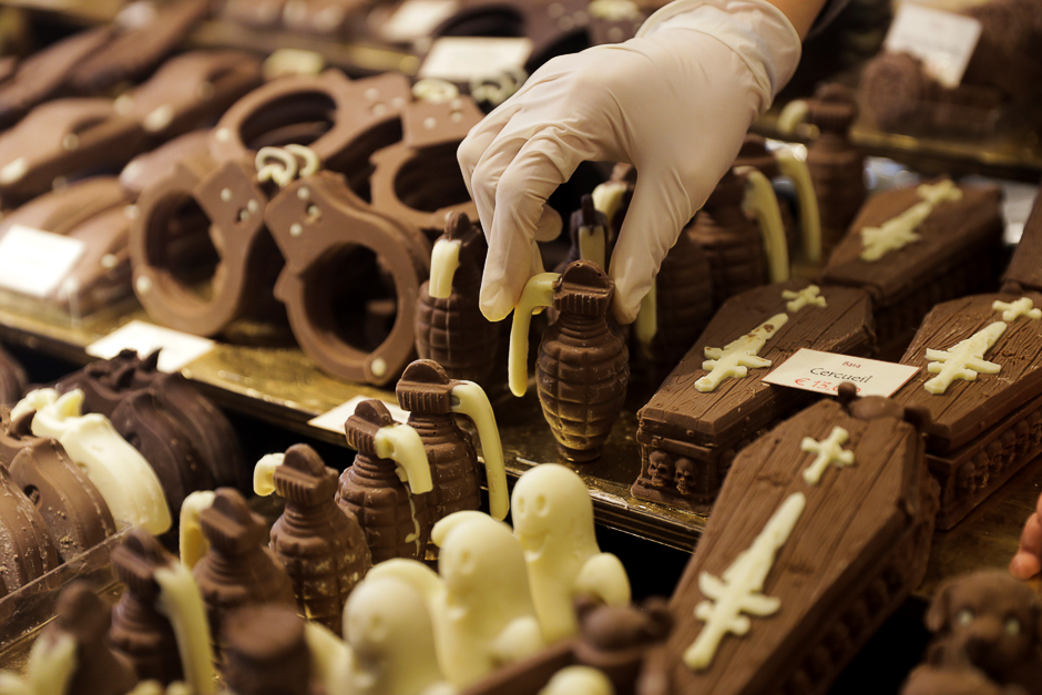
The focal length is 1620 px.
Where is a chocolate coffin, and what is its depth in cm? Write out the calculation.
Pixel: (743, 400)
Endpoints: (634, 493), (845, 287)
Apparent span = √((845 − 634)² + (493 − 287)²) = 295 px
Real span ≈ 11.4 cm
Depth = focal length × real span ÷ apparent span = 1620 × 11.4 ÷ 295 = 62.6 cm
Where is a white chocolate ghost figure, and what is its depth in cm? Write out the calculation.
Pixel: (562, 548)
Endpoints: (540, 466), (578, 630)
Apparent span = √((578 − 540)² + (630 − 466)²) = 168 px
Real span ≈ 5.6 cm
Depth = focal length × real span ÷ apparent span = 1620 × 5.6 ÷ 168 = 54.0 cm
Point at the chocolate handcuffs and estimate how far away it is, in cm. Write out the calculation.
Pixel: (316, 276)
Endpoints: (309, 176), (380, 385)
Apparent span = √((380 − 309)² + (385 − 176)²) = 221 px
Real span ≈ 10.1 cm
Depth = focal length × real span ÷ apparent span = 1620 × 10.1 ÷ 221 = 74.0 cm
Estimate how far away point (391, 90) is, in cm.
84.0
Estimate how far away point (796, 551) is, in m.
0.535
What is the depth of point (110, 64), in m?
1.020
